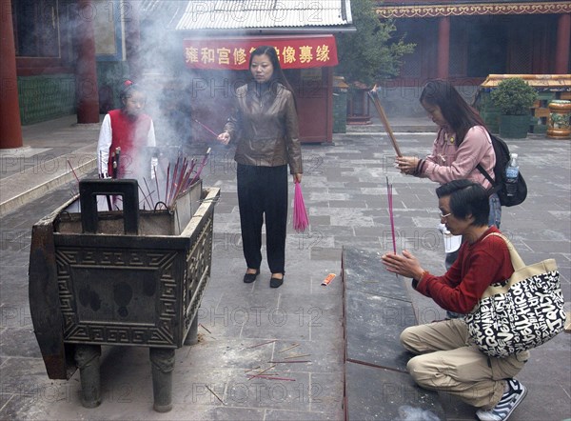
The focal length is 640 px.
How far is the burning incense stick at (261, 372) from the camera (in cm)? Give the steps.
Opposite edges: (248, 377), (275, 365)
True size ≈ 17.7 cm
Size in the image = √((275 − 248)² + (377 − 365)²) = 30 px
Depth = focal length × true size ÷ size in the image = 640 × 17.7 ÷ 30 = 377.6 cm
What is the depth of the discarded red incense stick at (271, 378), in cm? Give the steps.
Opposite edges: (248, 375), (294, 379)
True size ≈ 27.7 cm
Size in the image = √((294 − 248)² + (379 − 375)²) = 46 px
Depth = focal length × true size ÷ size in the image = 640 × 27.7 ÷ 46 = 385.4 cm
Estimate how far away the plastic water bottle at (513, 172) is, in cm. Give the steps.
Opposite edges: (512, 153), (512, 196)
True size ≈ 27.8 cm
Size in the image = 196 − 153 = 43 px
Depth = focal length × true size ÷ size in the image = 640 × 27.8 ÷ 43 = 413.8 cm
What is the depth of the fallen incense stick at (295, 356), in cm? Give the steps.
Opposite edges: (284, 358), (310, 355)
True size ≈ 16.4 cm
Size in the image = √((310 − 284)² + (358 − 355)²) = 26 px
Depth = focal length × true size ÷ size in the image = 640 × 16.4 ÷ 26 = 403.7 cm
